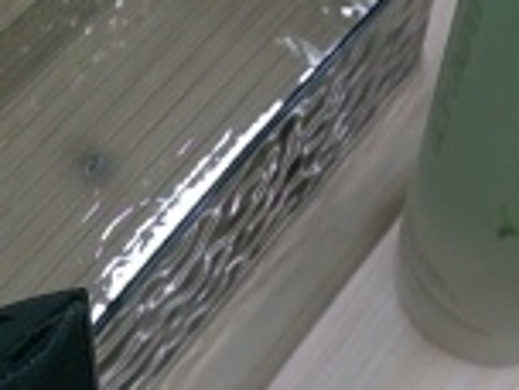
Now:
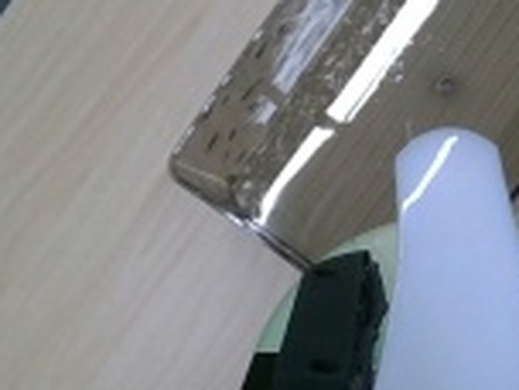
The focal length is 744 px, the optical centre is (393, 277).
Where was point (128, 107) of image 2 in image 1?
out of view
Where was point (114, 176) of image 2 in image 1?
out of view
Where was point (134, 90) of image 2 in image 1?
out of view
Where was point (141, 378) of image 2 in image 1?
out of view
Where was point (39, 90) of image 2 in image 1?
out of view
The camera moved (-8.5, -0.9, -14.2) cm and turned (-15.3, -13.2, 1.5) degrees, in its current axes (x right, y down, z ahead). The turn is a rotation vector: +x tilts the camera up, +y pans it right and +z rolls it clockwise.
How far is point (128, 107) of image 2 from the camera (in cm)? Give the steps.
Match in image 1: out of view, so can't triangulate
Depth by eye ≈ 46.8 cm
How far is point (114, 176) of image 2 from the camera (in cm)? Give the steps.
Match in image 1: out of view, so can't triangulate
Depth by eye ≈ 46.6 cm
